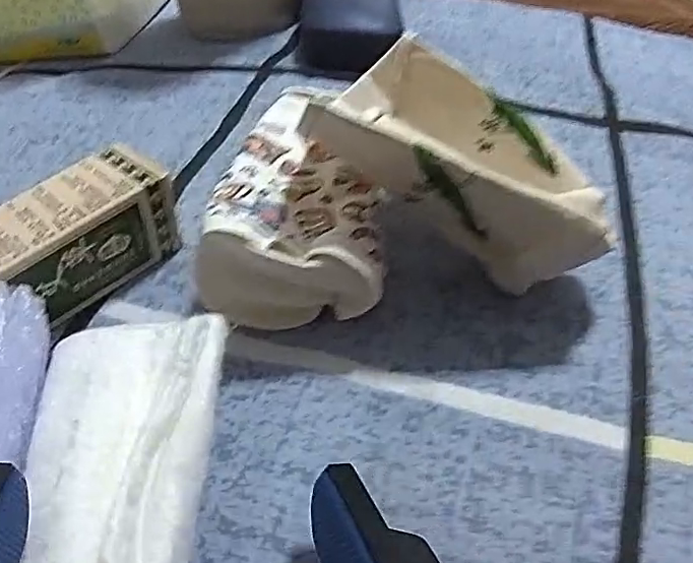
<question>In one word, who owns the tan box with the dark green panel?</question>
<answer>Unknown</answer>
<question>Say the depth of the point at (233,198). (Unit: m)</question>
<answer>0.166</answer>
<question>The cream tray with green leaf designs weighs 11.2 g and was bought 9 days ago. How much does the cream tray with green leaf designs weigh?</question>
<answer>The cream tray weighs 11.2 g.</answer>
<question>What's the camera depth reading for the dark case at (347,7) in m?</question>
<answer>0.293</answer>
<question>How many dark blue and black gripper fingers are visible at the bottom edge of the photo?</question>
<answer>Two gripper fingers</answer>
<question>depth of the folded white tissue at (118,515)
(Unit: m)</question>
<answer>0.110</answer>
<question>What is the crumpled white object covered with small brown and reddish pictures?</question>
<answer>It is a crumpled paper cup.</answer>
